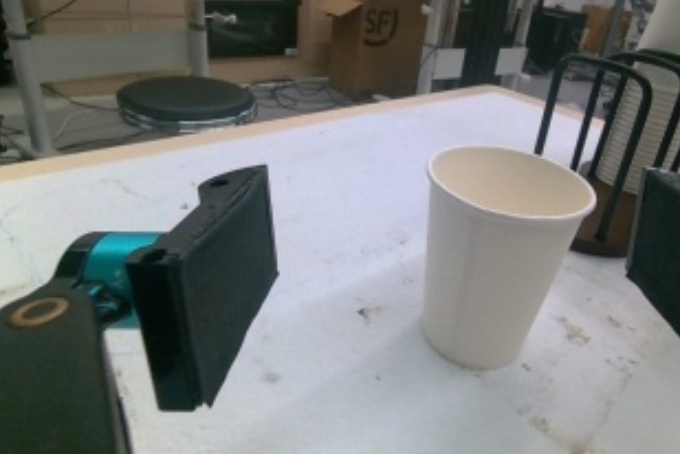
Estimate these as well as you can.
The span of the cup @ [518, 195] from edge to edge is 5.8 centimetres.
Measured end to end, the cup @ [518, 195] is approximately 10.5 centimetres.
